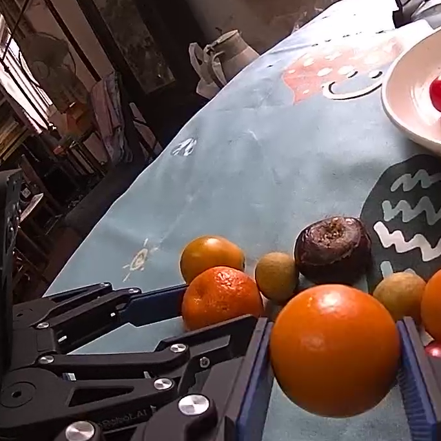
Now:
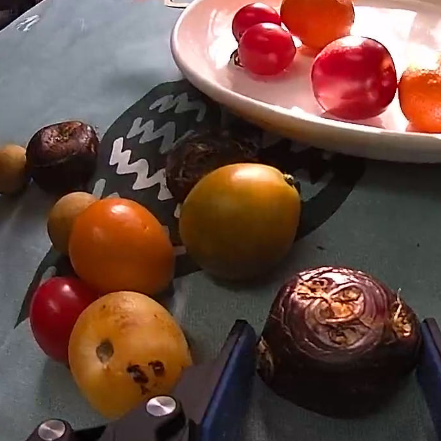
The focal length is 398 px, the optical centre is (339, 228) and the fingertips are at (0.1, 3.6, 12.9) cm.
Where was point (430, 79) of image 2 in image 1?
out of view
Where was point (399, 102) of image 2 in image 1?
out of view
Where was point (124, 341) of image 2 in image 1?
out of view
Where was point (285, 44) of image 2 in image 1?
out of view
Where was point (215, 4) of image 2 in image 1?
[406, 85]
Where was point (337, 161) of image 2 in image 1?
out of view
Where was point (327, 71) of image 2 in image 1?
out of view
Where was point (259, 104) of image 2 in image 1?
out of view
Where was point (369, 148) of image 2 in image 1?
out of view
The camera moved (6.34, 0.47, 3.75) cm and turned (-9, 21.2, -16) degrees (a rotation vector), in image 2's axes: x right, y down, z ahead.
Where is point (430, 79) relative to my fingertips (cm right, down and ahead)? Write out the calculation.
Same point in image 1: out of view, so can't triangulate
Estimated depth ≈ 15.7 cm
Right of the camera ≈ 3.9 cm
Down from the camera ≈ -6.3 cm
Offset = (right, down, depth) − fingertips = (3.9, -6.3, 15.7) − (0.1, 3.6, 12.9) = (3.8, -9.9, 2.8) cm
Between the fingers? no
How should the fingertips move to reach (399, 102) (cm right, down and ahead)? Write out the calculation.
Same point in image 1: out of view, so can't triangulate
Estimated depth ≈ 17.3 cm
Right of the camera ≈ 2.7 cm
Down from the camera ≈ -5.7 cm
Offset = (right, down, depth) − fingertips = (2.7, -5.7, 17.3) − (0.1, 3.6, 12.9) = (2.6, -9.3, 4.4) cm
Between the fingers? no
